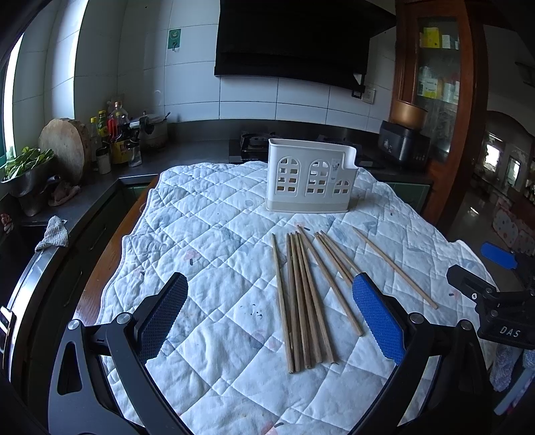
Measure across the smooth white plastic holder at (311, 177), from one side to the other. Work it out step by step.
Physical span ≈ 15.7 cm
Edge pixels: (310, 212), (313, 141)
Span in pixels = √((313 - 310)² + (212 - 141)²) = 71 px
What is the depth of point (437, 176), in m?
0.90
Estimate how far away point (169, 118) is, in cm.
100.6
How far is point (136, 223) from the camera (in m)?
0.38
